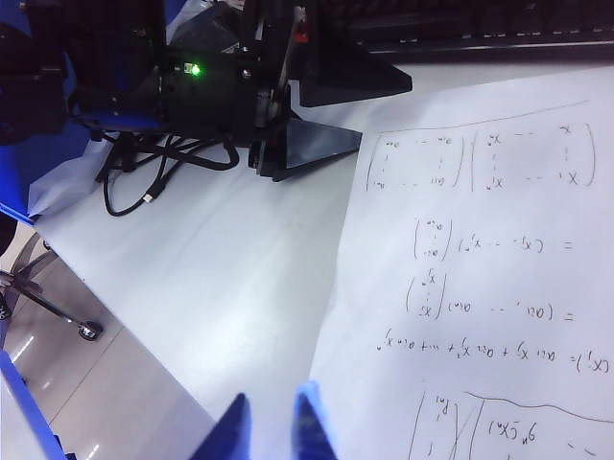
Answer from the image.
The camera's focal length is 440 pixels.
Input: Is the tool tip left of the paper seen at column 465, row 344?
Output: yes
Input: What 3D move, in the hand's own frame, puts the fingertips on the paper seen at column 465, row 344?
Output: right: 3.7 in, then down: 4.3 in, then forward: 4.8 in
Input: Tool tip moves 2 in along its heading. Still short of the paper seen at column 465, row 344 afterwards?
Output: yes
